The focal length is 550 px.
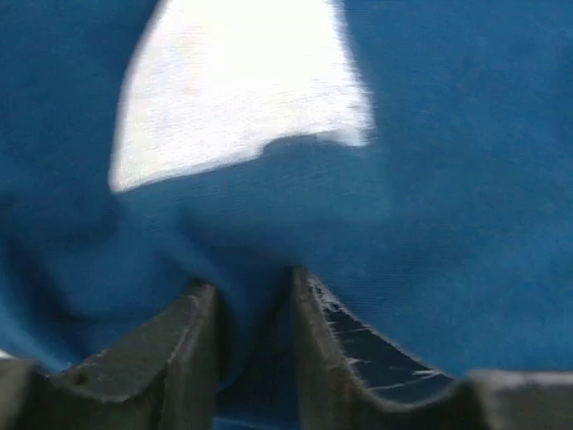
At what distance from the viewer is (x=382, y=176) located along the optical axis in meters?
0.146

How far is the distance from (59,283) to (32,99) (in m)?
0.050

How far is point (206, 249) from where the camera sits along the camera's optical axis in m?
0.143

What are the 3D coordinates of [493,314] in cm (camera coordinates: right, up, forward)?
(5.8, -2.8, 15.7)

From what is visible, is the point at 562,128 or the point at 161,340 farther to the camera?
the point at 562,128

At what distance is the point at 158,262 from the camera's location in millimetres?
145

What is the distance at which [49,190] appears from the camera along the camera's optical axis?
0.468 ft

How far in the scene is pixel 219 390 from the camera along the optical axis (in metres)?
0.144

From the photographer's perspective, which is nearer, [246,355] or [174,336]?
[174,336]

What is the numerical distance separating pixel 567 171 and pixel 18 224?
0.150m

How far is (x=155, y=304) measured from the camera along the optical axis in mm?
148

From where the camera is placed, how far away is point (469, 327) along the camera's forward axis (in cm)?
15.6

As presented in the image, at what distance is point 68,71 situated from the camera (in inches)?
5.47

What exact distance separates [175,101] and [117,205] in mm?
32

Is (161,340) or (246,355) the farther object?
(246,355)

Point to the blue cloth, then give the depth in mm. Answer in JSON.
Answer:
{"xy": [500, 132], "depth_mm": 151}

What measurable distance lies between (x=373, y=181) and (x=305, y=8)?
0.050 metres

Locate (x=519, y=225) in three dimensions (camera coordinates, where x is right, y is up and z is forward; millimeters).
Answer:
(64, -3, 153)
